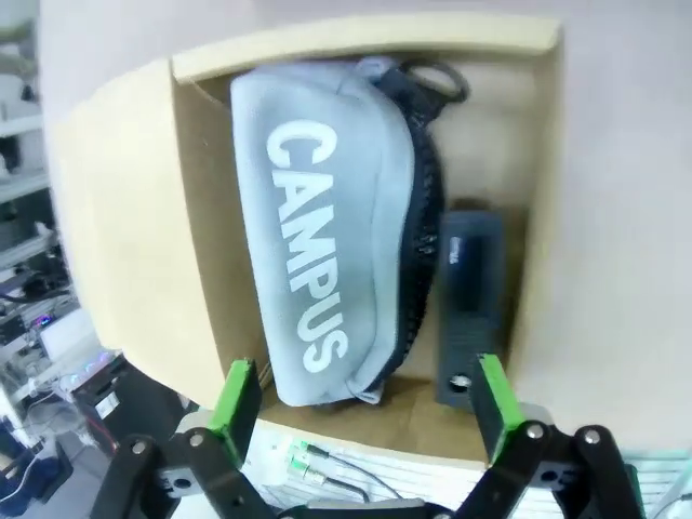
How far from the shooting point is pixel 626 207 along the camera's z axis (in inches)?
7.78

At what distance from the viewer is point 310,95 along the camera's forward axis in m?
0.165

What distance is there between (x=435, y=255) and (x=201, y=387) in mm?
190

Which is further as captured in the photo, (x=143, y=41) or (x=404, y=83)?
(x=143, y=41)

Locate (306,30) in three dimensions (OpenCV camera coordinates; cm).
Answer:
(-1.7, -9.9, 14.1)

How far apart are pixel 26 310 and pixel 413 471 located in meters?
1.827

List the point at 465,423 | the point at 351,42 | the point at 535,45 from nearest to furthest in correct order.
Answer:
the point at 535,45 → the point at 351,42 → the point at 465,423

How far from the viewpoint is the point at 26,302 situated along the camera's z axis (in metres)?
1.379

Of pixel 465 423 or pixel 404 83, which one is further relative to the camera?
pixel 465 423

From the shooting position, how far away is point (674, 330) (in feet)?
0.692

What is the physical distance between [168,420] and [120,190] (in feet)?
6.704

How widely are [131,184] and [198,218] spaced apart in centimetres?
6.1

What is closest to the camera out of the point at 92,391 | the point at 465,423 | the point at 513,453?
the point at 513,453

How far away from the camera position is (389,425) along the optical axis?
0.241 m

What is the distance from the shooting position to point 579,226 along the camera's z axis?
214mm

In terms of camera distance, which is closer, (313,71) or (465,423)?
(313,71)

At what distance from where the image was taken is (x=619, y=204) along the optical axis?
199 mm

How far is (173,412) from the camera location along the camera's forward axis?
1924 millimetres

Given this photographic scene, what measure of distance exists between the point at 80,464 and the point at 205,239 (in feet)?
10.952

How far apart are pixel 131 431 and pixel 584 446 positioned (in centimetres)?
203.9

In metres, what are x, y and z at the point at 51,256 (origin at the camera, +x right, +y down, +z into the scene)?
(-1.477, -0.056, 1.559)

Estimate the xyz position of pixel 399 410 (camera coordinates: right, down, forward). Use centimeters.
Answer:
(3.7, 9.8, 25.5)

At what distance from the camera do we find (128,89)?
0.191 m
